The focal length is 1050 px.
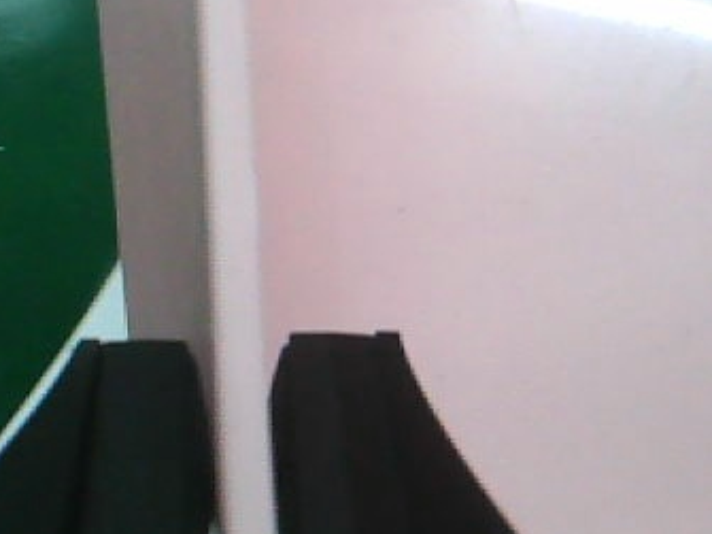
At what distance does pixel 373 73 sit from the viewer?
0.223 metres

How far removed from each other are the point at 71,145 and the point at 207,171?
442 mm

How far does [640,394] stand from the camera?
0.801 ft

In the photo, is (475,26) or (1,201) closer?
(475,26)

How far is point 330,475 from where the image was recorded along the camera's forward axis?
8.8 centimetres

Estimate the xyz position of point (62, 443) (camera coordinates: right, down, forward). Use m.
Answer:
(-0.025, 0.015, 0.092)

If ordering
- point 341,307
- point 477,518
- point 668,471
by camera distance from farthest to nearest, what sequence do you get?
point 668,471 > point 341,307 > point 477,518

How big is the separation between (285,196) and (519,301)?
56 millimetres

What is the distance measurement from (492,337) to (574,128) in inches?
1.95

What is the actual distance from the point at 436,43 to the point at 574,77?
0.033m

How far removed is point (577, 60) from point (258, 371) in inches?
6.17

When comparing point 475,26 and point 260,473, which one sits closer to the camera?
point 260,473

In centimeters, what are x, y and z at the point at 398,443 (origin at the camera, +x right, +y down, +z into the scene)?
(0.3, 1.5, 9.2)

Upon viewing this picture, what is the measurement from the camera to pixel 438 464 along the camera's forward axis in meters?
0.091

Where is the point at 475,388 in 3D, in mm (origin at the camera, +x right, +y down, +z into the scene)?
(24, 25, 229)

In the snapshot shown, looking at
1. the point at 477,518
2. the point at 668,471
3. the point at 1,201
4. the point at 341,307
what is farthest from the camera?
the point at 1,201

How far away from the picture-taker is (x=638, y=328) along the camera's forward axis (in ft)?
0.800

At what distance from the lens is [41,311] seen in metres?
0.472

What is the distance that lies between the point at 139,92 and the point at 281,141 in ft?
0.140

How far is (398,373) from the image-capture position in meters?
0.103

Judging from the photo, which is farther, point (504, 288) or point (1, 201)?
point (1, 201)

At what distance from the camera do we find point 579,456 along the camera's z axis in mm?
238

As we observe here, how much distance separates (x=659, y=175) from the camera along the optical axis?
9.65 inches
